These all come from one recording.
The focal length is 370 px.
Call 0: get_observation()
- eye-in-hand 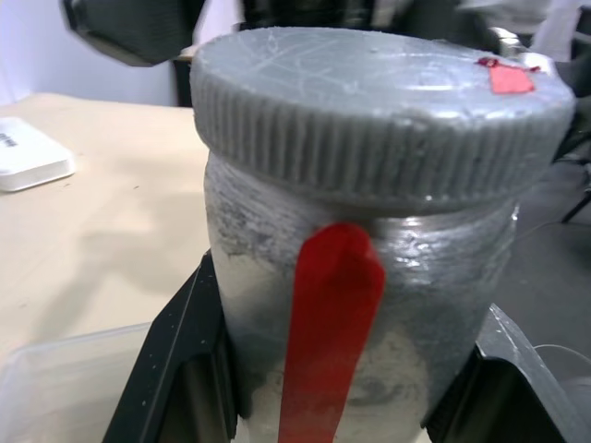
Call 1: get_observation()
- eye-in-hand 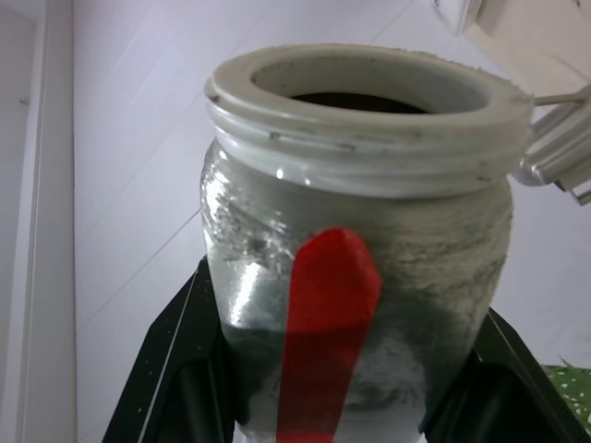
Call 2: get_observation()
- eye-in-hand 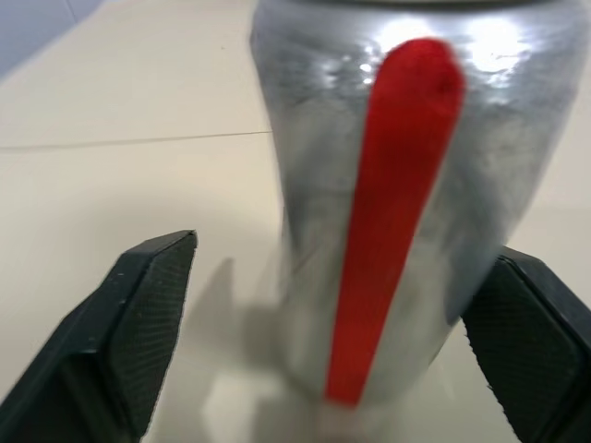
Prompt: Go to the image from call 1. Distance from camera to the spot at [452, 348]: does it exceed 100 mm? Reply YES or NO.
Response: NO

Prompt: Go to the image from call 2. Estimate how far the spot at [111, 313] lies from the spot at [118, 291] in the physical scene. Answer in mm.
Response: approx 5 mm

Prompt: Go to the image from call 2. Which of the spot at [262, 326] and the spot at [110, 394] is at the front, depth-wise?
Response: The spot at [110, 394], by the look of it.

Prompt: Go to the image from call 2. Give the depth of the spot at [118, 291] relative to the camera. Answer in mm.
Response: The depth is 65 mm.

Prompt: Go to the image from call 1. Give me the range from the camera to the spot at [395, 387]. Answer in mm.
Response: Roughly 57 mm.

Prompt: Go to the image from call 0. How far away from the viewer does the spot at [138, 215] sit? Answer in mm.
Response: I'd say 333 mm.

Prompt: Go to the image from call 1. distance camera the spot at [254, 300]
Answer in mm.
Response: Approximately 55 mm.

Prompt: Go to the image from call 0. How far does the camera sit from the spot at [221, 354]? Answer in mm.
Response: I'd estimate 60 mm.

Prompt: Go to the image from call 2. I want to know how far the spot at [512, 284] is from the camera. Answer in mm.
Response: Around 70 mm.

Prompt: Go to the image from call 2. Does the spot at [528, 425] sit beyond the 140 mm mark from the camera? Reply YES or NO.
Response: NO

